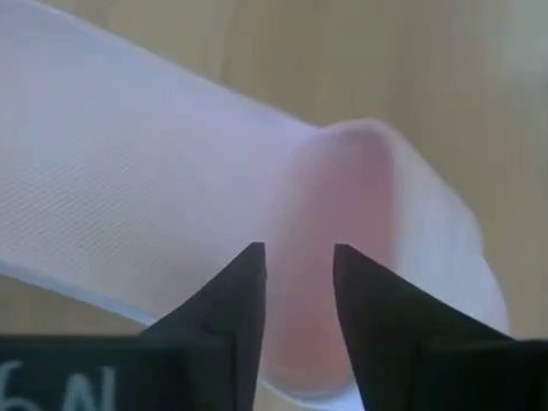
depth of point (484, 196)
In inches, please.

8.6 inches

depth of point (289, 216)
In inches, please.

5.8 inches

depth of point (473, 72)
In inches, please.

8.8 inches

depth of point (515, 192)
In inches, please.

9.1 inches

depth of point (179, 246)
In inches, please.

5.0 inches

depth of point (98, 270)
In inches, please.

4.4 inches

